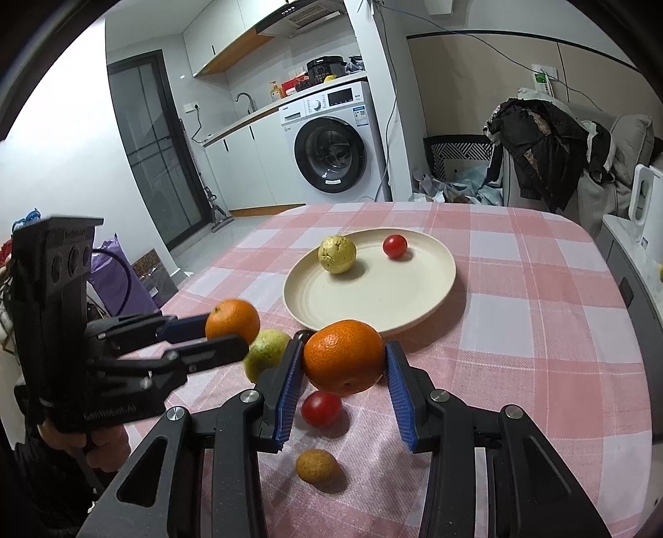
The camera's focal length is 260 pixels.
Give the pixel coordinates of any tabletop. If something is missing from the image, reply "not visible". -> 539,331
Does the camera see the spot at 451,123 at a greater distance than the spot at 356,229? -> Yes.
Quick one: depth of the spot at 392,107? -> 100.5cm.
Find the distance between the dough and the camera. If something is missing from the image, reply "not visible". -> not visible
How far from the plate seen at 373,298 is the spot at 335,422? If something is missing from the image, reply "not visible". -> 13.8cm.
